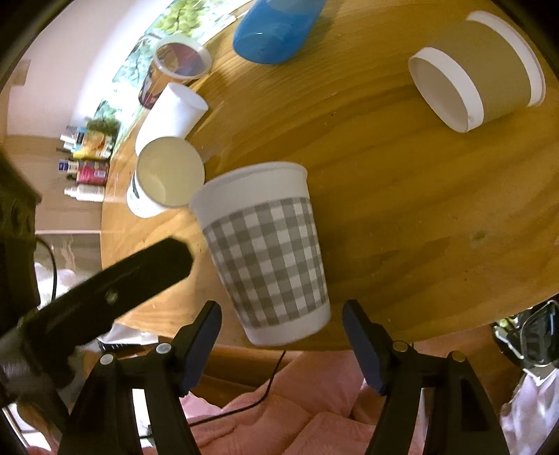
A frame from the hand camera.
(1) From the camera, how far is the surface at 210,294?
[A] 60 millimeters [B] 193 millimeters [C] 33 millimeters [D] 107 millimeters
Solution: B
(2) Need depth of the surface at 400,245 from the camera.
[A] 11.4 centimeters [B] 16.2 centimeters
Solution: A
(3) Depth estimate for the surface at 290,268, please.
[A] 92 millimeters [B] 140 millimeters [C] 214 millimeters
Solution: A
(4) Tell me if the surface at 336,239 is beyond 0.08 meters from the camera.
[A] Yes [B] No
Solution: A
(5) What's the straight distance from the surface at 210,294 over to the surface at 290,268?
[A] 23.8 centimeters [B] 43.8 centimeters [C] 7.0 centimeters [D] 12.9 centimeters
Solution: D
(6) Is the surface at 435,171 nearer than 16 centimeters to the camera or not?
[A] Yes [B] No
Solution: A
